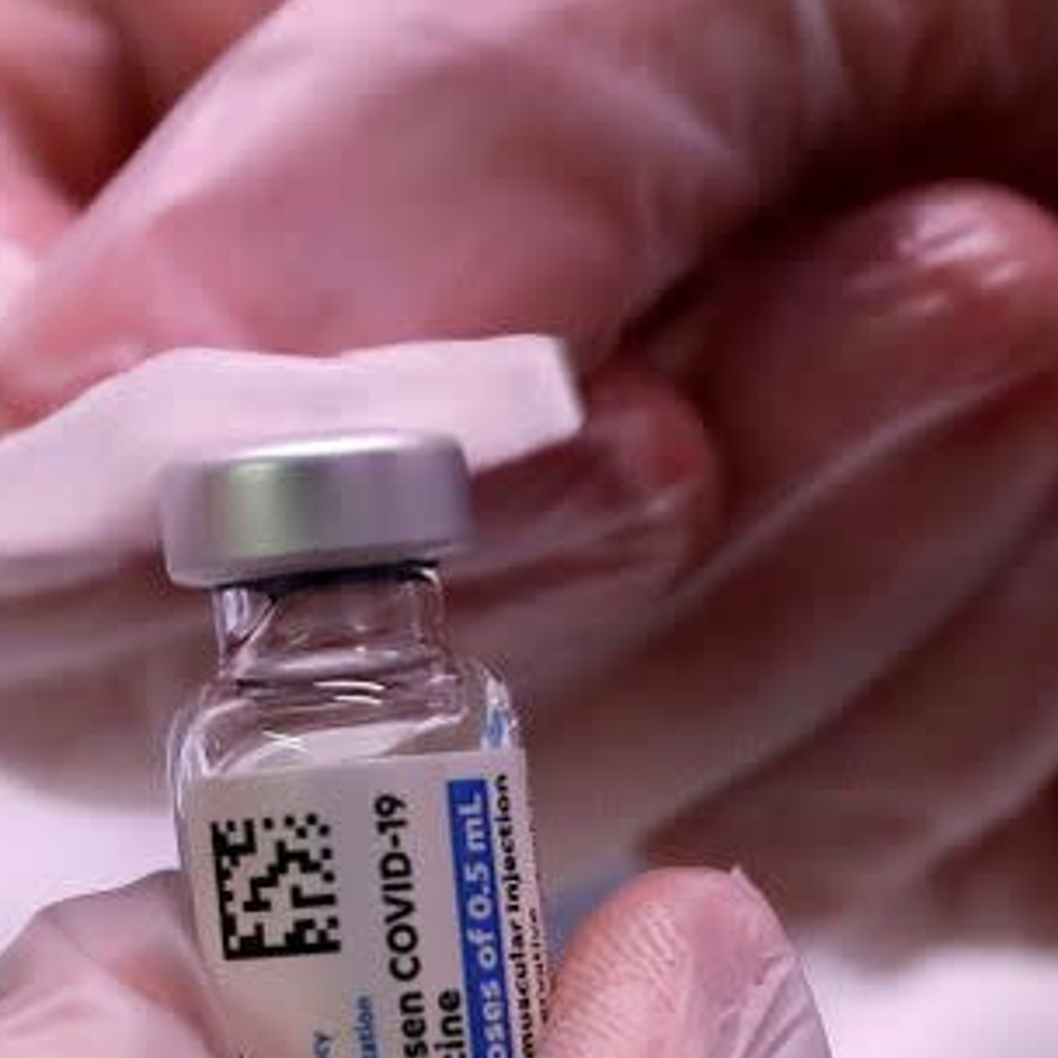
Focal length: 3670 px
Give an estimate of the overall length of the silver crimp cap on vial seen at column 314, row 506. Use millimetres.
13 mm

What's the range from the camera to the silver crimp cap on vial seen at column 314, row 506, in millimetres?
161 mm

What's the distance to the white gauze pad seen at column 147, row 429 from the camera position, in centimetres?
16.9 cm

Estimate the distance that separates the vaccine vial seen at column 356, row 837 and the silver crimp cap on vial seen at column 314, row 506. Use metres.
0.015 m

